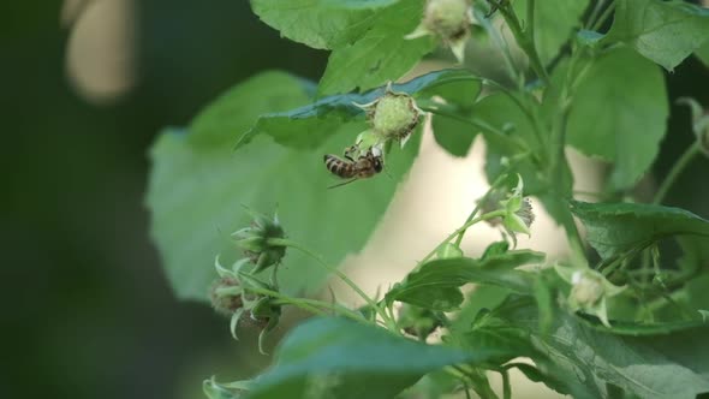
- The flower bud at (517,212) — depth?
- Roughly 37.5 centimetres from the viewpoint.
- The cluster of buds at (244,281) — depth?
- Roughly 37.9 centimetres from the viewpoint.
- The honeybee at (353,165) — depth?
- Roughly 41.5 centimetres from the viewpoint.
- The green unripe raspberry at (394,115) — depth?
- Roughly 37.0 centimetres from the viewpoint.
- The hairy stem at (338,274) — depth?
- Roughly 37.2 centimetres from the viewpoint.
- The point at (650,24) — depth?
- Roughly 36.8 centimetres from the viewpoint.
